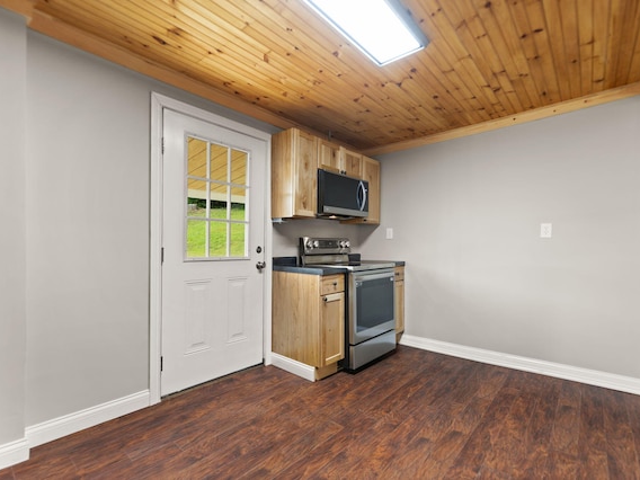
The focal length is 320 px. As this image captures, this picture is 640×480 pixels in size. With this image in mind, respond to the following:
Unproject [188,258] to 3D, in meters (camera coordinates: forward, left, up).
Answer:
(2.47, 0.99, -0.14)

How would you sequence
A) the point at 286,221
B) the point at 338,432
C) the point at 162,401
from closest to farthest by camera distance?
the point at 338,432
the point at 162,401
the point at 286,221

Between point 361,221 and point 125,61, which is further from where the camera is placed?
point 361,221

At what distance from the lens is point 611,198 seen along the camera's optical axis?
2.48 metres

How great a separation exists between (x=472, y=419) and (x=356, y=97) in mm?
2470

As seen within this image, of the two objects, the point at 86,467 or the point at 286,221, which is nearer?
the point at 86,467

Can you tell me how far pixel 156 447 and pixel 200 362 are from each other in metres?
0.76

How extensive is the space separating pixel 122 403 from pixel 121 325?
0.50 m

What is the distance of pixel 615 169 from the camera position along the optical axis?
2.46 meters

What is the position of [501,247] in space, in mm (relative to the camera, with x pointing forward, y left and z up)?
(2988, -1705, -68)

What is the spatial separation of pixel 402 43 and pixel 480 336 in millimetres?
2629

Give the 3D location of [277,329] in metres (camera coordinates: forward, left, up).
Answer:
(2.98, 0.39, -0.82)

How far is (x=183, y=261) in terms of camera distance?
7.99 feet

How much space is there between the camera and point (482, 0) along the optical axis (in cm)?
158

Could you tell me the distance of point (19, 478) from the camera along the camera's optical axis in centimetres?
155

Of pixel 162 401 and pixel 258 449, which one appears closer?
pixel 258 449

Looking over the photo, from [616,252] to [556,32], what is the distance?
1735 millimetres

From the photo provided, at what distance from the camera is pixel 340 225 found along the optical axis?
386cm

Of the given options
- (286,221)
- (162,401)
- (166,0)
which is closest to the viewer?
(166,0)

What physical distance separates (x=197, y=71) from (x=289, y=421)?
242cm

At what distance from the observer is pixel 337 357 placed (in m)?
2.75

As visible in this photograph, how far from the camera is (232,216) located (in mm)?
2767

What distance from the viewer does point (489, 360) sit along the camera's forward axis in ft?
9.88
